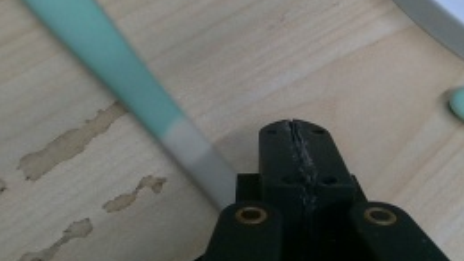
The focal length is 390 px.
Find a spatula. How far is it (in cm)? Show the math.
Pixel: (93, 40)
Edges: (87, 69), (122, 38)
Size in pixels = sqrt((122 - 87)**2 + (69 - 38)**2) = 47 px
Actual size ~ 1.5 cm
Depth = focal length * actual size / size in pixels = 390 * 1.5 / 47 = 12.4 cm
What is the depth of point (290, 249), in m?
0.08
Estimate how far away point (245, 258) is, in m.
0.06
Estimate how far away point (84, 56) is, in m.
0.12
